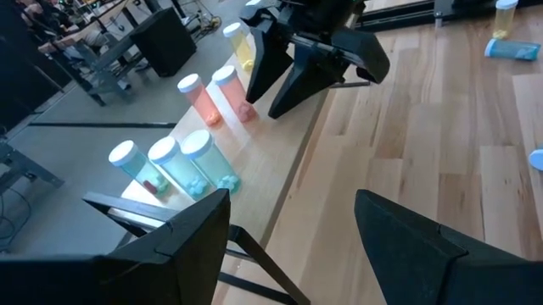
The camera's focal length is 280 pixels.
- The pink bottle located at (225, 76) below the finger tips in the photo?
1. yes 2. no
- 2. no
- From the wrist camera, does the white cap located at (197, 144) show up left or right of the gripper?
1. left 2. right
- 1. left
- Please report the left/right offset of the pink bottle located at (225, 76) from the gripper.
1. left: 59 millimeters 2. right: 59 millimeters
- 1. left: 59 millimeters
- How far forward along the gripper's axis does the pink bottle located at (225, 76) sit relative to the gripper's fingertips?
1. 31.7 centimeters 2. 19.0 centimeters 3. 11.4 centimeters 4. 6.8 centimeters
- 2. 19.0 centimeters
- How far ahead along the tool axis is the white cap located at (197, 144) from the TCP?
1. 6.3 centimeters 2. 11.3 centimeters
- 2. 11.3 centimeters
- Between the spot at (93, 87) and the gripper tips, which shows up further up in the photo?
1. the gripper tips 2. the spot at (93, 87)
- 2. the spot at (93, 87)
